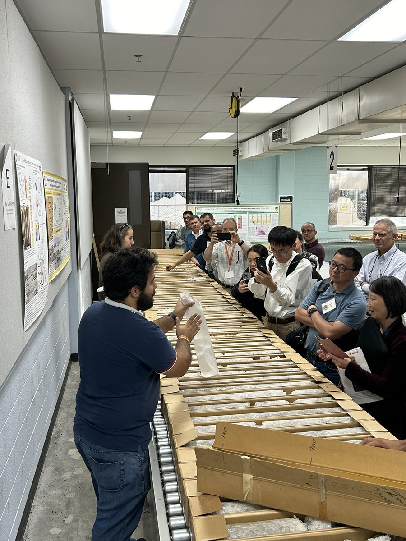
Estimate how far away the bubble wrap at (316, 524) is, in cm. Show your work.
Opposite edges: (304, 523), (332, 527)
Actual size: about 7.9 cm
Apparent size = sqrt((332 - 304)^2 + (527 - 523)^2) = 28 px
Focal length: about 440 px
Distance = focal length * actual size / apparent size = 440 * 7.9 / 28 = 124.1 cm
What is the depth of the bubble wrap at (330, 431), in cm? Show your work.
Opposite edges: (298, 434), (364, 429)
Actual size: about 26.0 cm
Apparent size = sqrt((364 - 298)^2 + (434 - 429)^2) = 66 px
Distance = focal length * actual size / apparent size = 440 * 26.0 / 66 = 173.3 cm
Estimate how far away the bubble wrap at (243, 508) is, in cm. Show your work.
Opposite edges: (220, 512), (261, 508)
Actual size: about 12.5 cm
Apparent size = sqrt((261 - 220)^2 + (512 - 508)^2) = 41 px
Distance = focal length * actual size / apparent size = 440 * 12.5 / 41 = 134.1 cm
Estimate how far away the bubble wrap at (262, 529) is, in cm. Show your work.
Opposite edges: (229, 532), (305, 523)
Actual size: about 21.6 cm
Apparent size = sqrt((305 - 229)^2 + (532 - 523)^2) = 77 px
Distance = focal length * actual size / apparent size = 440 * 21.6 / 77 = 123.4 cm
